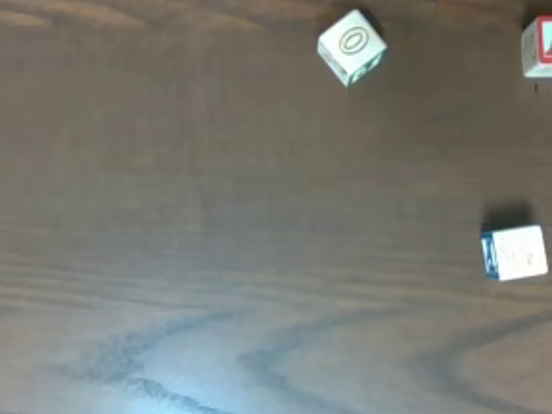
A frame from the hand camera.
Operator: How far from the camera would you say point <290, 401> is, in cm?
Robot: 39.4 centimetres
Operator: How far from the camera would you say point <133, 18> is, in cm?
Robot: 41.5 centimetres
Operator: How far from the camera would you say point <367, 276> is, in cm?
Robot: 39.7 centimetres
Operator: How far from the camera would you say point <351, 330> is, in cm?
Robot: 39.5 centimetres
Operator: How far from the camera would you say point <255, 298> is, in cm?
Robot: 40.0 centimetres
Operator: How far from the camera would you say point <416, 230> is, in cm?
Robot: 39.7 centimetres
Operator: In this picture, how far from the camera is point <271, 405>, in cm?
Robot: 39.5 centimetres
